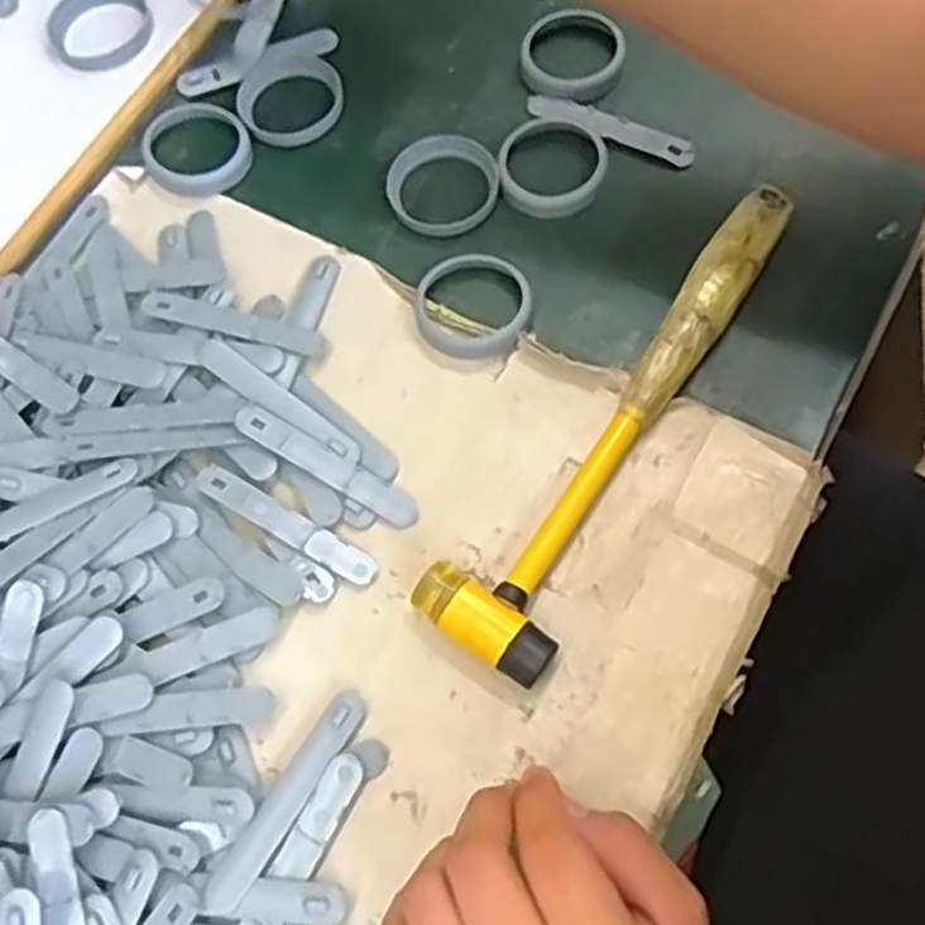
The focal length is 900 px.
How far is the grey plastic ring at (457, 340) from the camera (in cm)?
44.4
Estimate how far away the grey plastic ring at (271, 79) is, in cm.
50.7
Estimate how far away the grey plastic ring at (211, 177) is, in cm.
49.3
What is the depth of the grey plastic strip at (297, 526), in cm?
40.9
